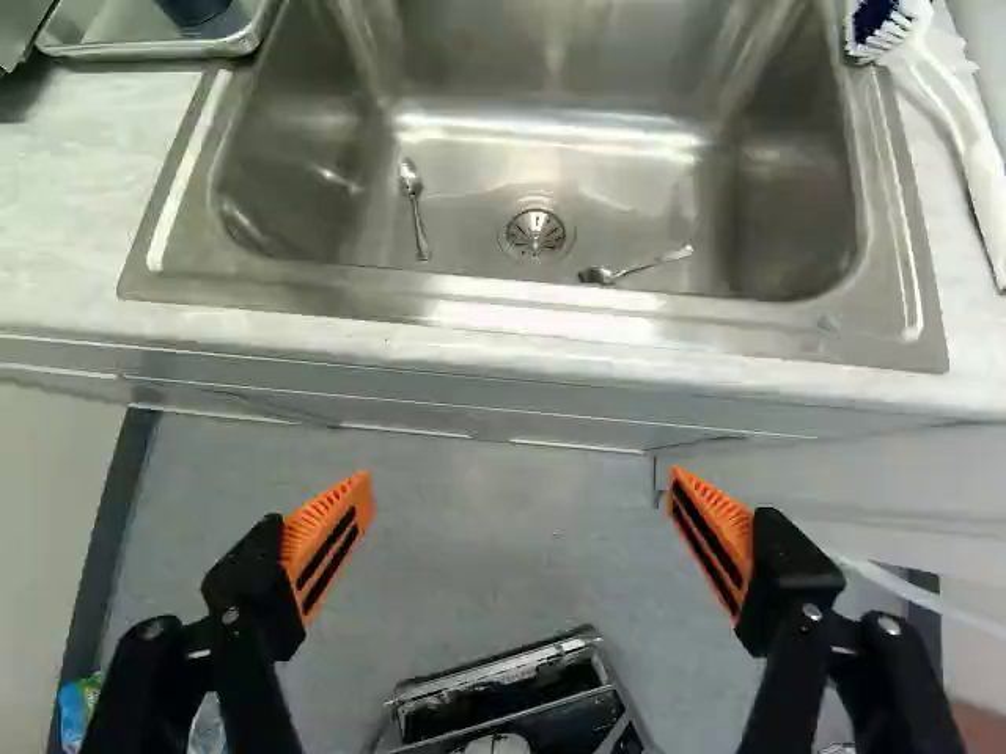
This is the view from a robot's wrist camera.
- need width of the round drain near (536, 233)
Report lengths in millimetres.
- 96 mm.
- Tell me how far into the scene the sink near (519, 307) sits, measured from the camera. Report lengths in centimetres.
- 28 cm.
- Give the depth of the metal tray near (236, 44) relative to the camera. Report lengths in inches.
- 13 in.
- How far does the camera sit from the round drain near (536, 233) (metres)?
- 0.54 m.
